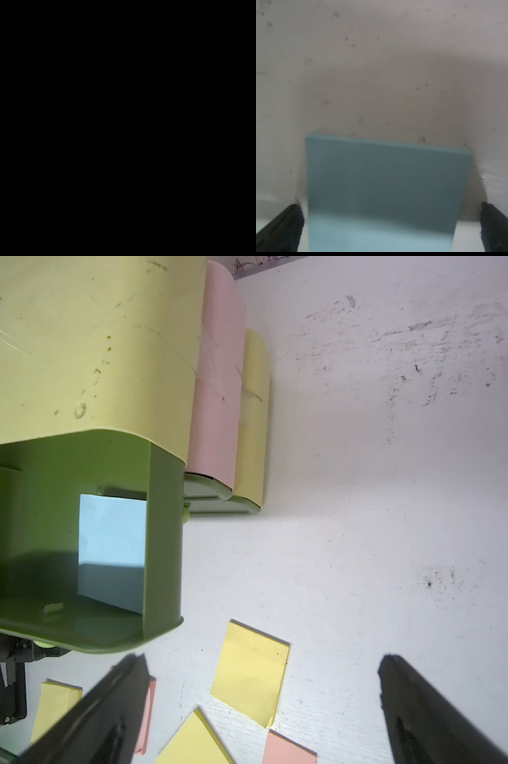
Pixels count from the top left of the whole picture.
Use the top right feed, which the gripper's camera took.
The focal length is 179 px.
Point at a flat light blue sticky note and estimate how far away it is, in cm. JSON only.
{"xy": [386, 176], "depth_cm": 8.4}
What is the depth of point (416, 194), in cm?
8.6
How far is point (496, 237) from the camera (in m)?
0.084
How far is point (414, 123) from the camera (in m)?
0.079
